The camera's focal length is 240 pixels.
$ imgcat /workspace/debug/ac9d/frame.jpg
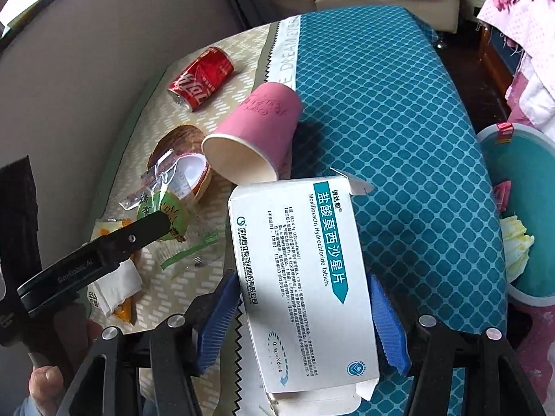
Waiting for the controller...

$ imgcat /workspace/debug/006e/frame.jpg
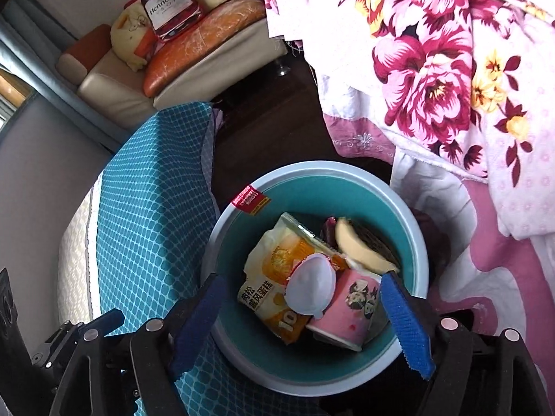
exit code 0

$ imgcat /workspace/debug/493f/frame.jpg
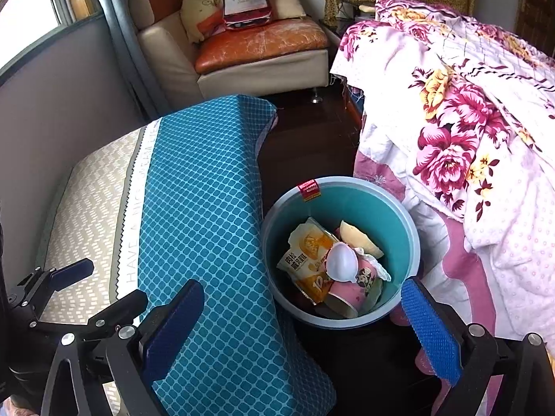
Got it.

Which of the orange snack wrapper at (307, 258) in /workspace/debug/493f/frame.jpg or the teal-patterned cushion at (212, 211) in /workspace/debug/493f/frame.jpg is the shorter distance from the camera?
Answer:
It looks like the teal-patterned cushion is nearer.
